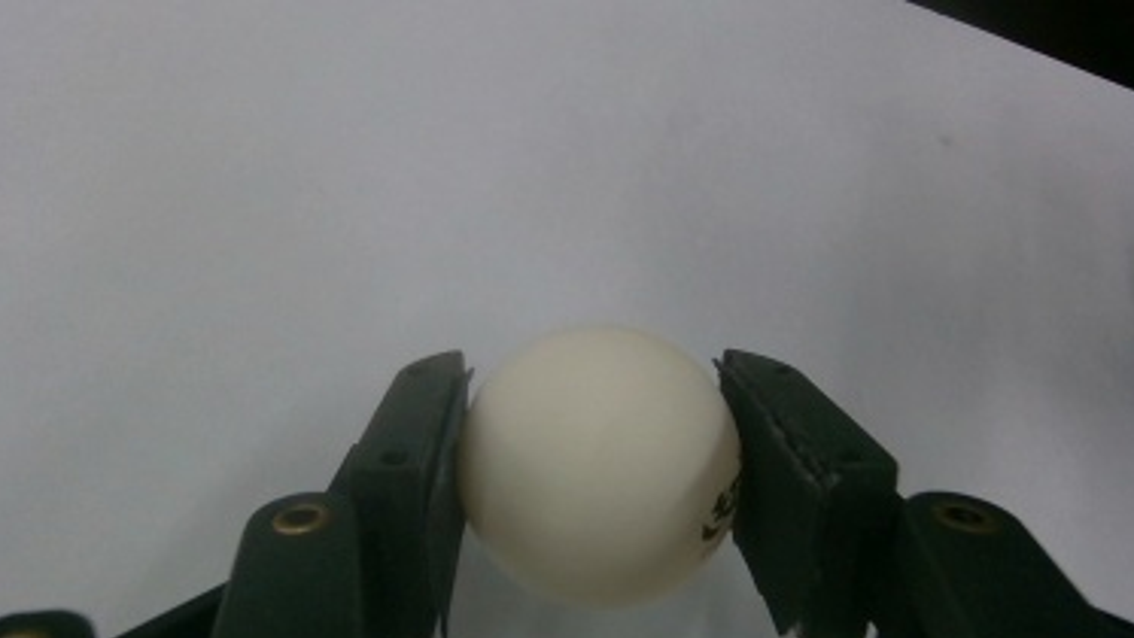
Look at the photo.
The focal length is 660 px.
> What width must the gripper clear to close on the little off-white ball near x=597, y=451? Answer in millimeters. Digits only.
33
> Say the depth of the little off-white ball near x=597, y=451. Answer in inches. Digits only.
2.8
